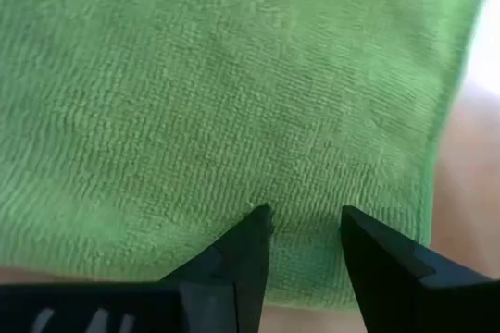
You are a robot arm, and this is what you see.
the cloth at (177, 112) L-R distance from jaws (centimeters; positive means left) = 4.3
measured depth of the cloth (centimeters) = 9.9
